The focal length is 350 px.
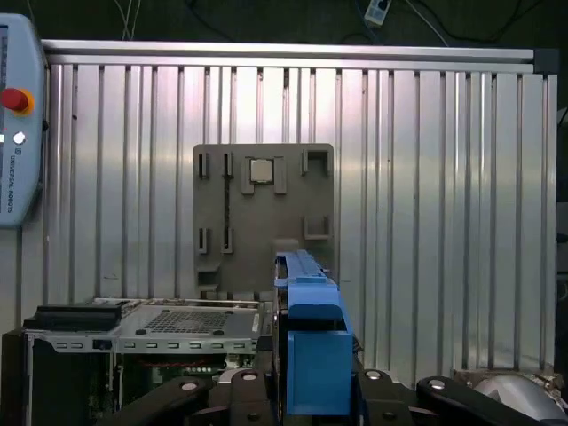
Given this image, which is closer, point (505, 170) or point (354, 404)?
point (354, 404)

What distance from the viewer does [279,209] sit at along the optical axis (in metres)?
0.522

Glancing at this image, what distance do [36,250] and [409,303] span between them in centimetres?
56.9

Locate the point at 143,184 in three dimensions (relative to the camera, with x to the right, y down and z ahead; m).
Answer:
(-0.208, -0.049, 0.528)

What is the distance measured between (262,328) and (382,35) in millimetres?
1355

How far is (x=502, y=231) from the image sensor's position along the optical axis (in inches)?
21.04

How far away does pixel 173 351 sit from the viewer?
35.4cm

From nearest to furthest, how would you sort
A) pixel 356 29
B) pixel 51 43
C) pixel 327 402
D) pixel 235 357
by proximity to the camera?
pixel 327 402 < pixel 235 357 < pixel 51 43 < pixel 356 29

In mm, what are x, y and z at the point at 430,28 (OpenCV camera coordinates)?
(586, -741, 1372)

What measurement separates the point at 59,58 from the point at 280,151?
0.366m

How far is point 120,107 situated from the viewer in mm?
528

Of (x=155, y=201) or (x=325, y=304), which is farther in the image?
(x=155, y=201)

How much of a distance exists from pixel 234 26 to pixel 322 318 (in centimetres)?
148.6

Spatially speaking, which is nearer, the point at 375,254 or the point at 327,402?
the point at 327,402

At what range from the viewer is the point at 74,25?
136.8 cm

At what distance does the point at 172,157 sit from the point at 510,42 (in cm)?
149.3

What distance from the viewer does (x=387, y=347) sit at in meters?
0.531

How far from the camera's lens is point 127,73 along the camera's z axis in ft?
1.743

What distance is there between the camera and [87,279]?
526 millimetres

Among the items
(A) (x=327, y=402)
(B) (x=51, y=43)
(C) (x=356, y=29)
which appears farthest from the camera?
(C) (x=356, y=29)

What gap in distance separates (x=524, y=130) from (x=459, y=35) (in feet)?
3.513

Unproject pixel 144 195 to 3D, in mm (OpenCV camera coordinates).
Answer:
(-207, -32, 528)

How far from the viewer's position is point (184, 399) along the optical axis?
0.099 meters
